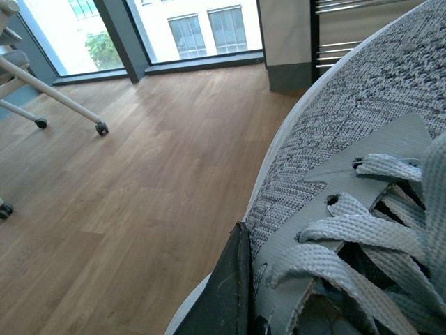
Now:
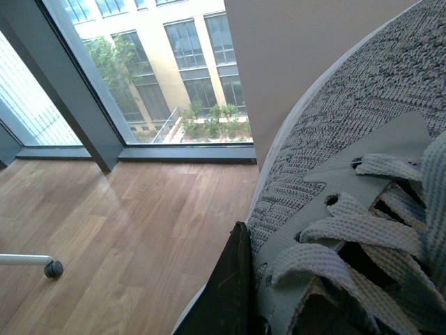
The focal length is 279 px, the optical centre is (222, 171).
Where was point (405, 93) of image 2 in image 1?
moved
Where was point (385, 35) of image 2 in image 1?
on the gripper
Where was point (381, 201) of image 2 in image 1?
on the gripper
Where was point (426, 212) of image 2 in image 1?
on the gripper
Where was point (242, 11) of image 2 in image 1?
out of view
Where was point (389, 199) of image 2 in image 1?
on the gripper
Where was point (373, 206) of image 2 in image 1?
on the gripper
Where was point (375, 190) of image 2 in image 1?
on the gripper
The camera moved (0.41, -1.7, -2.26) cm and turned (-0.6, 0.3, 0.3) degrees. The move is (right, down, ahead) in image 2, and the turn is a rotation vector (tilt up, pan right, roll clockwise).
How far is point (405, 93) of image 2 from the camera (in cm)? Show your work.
Same point in image 1: it moved, so can't triangulate
Depth ≈ 9.2 cm
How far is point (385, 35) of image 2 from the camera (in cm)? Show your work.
Same point in image 1: it moves with the camera, so can't triangulate
Depth ≈ 11.4 cm
